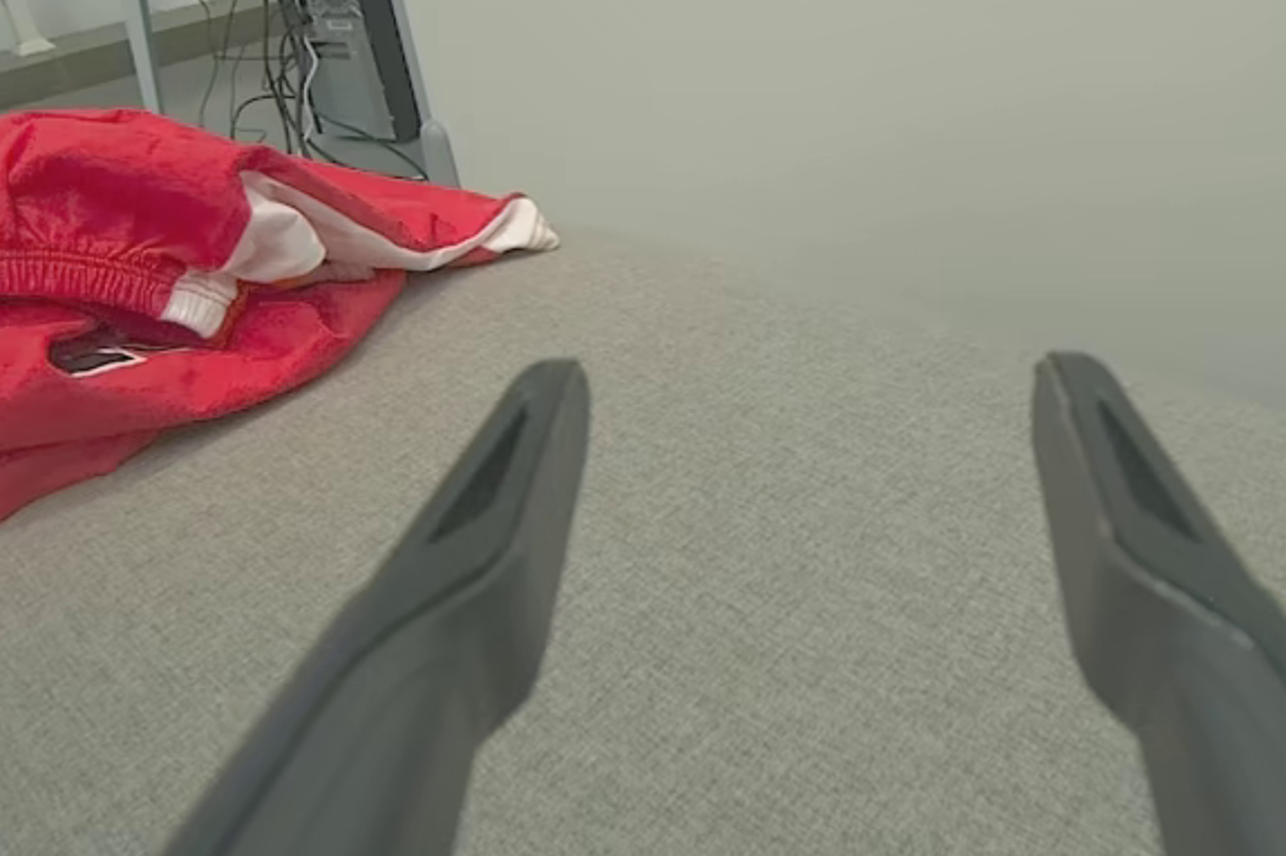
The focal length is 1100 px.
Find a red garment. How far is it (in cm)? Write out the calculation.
Pixel: (115, 273)
Endpoints: (39, 112), (180, 421)
Apparent span = √((180 - 39)² + (421 - 112)²) = 340 px
Physical span ≈ 12.0 cm
Depth = focal length · physical span / apparent span = 1100 · 12.0 / 340 = 38.8 cm
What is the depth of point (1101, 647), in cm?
8.4
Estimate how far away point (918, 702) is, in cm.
25.4
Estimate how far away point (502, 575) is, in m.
0.080
